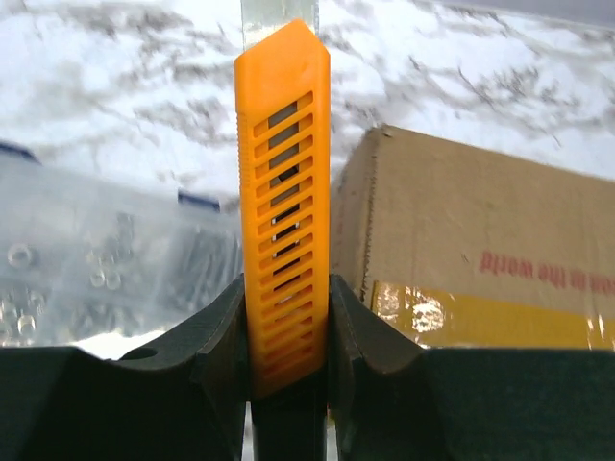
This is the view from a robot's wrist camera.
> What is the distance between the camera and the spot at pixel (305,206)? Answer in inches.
3.6 in
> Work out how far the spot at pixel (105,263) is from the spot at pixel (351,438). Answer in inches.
9.1 in
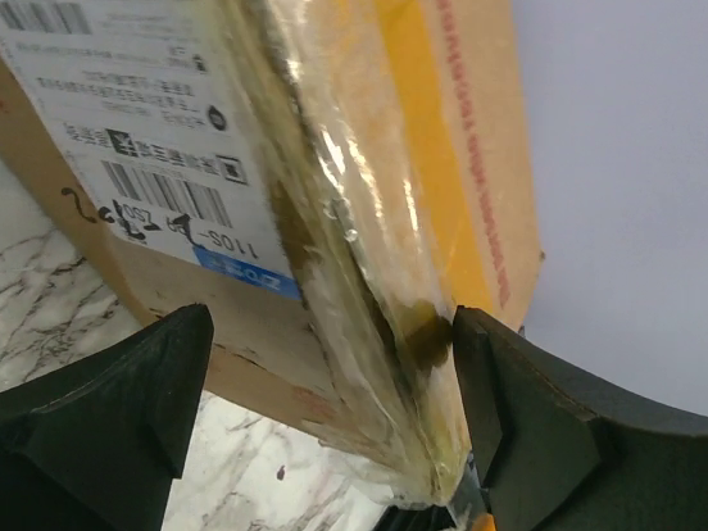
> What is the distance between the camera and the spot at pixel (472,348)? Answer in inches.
5.0 in
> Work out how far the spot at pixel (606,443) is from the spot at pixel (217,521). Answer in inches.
10.7 in
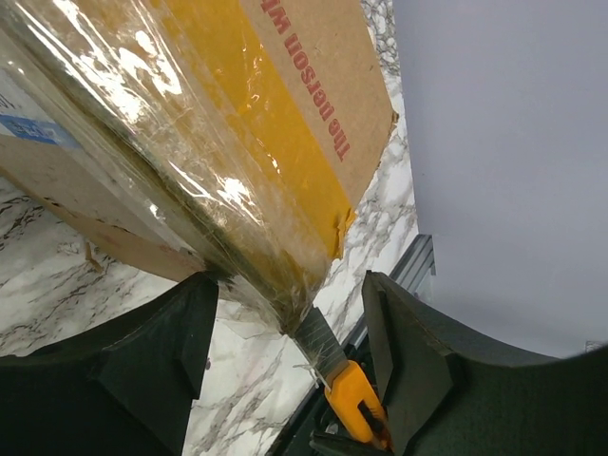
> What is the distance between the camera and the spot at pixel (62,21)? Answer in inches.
3.0 in
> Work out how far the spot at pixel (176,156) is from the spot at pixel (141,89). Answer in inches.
0.7 in
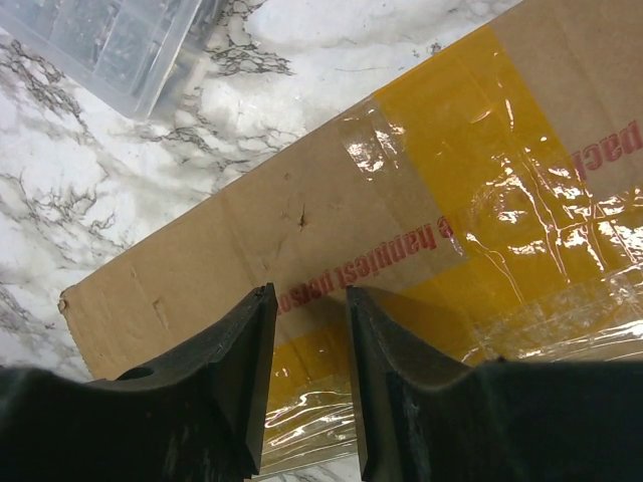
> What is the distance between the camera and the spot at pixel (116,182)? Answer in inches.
13.9 in
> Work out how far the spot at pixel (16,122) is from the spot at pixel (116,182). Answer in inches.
5.1 in
